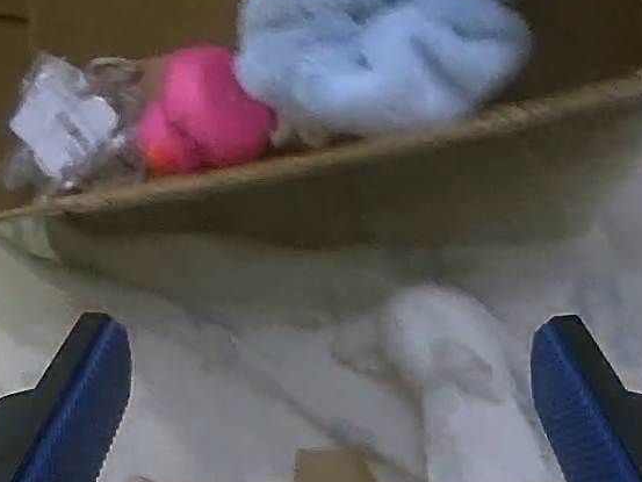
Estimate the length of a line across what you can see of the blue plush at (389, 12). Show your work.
True span ≈ 7.4 cm
Opposite edges: (240, 22), (508, 5)
Span in pixels = √((508 - 240)² + (22 - 5)²) = 269 px
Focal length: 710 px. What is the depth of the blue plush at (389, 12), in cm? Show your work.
Depth = focal length × true span / span in pixels = 710 × 7.4 / 269 = 19.5 cm
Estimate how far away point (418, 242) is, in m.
0.222
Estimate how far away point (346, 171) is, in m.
0.241
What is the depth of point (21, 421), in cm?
8.4
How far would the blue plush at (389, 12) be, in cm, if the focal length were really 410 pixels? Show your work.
Depth = focal length × true span / span in pixels = 410 × 7.4 / 269 = 11.3 cm
